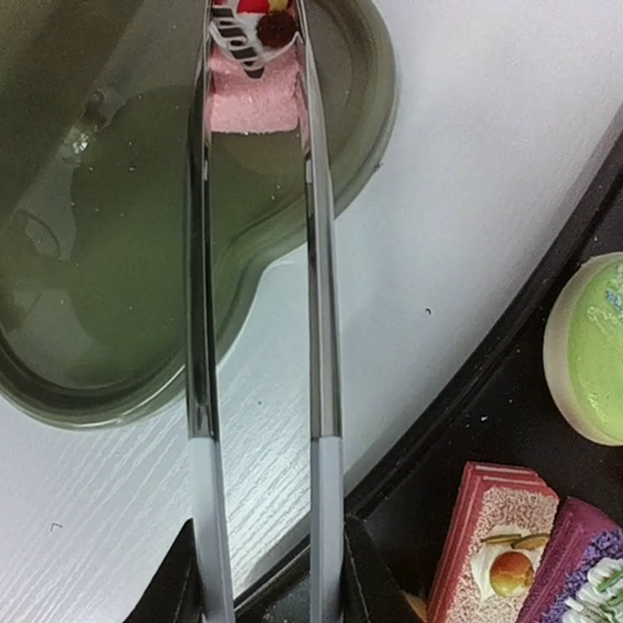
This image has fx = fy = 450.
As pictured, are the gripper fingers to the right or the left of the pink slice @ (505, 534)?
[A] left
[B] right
[A] left

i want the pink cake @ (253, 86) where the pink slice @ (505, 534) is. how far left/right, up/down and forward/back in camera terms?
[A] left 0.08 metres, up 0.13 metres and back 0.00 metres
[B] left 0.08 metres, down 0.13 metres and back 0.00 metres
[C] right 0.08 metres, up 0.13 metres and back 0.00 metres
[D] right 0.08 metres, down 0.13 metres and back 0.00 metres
[D] right 0.08 metres, down 0.13 metres and back 0.00 metres

